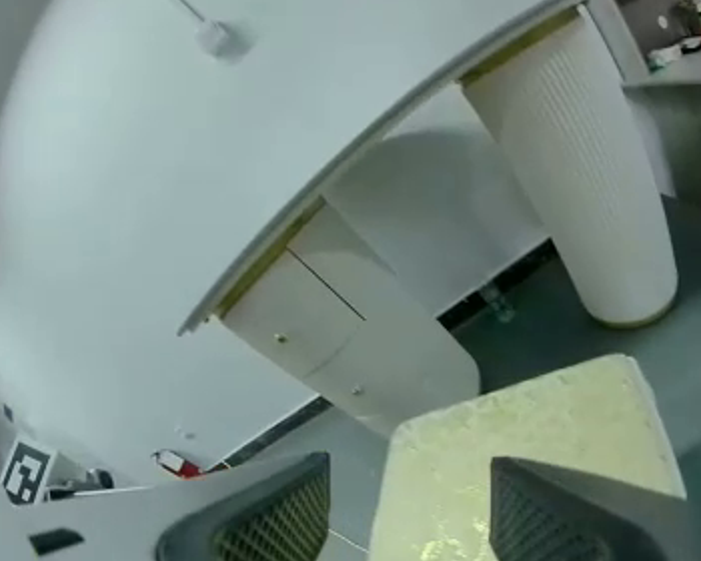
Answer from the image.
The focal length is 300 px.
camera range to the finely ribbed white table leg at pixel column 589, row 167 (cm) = 43.8
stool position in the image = column 559, row 419
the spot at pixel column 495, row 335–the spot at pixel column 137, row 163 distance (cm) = 132.5
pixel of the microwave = microwave not visible
